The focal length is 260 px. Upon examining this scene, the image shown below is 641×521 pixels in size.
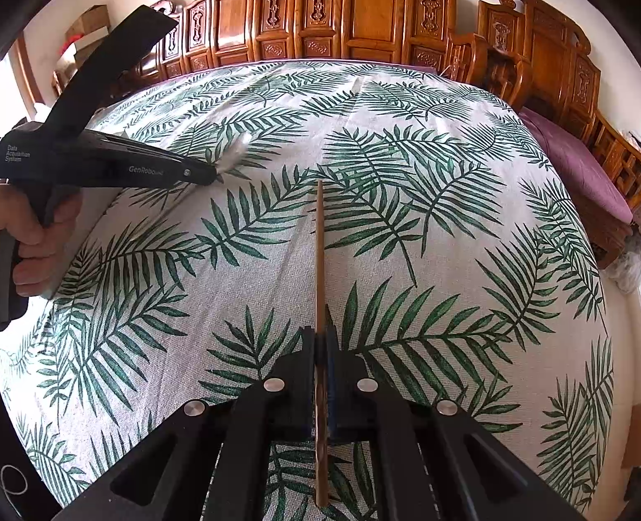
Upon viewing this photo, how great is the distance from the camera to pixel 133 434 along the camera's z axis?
93 mm

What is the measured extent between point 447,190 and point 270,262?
0.499ft

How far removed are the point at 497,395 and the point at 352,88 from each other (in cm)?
40.7

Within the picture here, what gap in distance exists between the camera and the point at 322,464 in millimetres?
86

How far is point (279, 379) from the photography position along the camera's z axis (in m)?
0.078

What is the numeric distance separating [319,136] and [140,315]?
222mm

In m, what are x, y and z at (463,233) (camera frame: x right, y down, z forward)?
(0.103, -0.020, 0.163)

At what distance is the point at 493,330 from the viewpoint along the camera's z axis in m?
0.122

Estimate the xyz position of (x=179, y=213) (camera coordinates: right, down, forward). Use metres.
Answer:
(-0.117, -0.040, 0.186)

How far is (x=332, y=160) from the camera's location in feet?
0.694

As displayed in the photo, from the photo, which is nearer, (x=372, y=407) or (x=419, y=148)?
(x=372, y=407)

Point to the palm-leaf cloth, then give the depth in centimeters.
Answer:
[404, 200], 18.1 centimeters

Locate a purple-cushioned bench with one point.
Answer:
(578, 167)

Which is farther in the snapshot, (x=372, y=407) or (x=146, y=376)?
(x=146, y=376)

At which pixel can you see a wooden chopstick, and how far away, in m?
(318,241), 0.159 m

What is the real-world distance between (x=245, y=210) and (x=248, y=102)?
23.6 cm

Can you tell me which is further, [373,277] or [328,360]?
[373,277]

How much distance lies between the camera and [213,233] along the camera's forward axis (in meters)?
0.171

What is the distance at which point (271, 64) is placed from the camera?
45.1 cm

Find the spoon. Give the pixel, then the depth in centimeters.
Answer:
(235, 153), 22.8 centimeters

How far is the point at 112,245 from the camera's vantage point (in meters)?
0.174
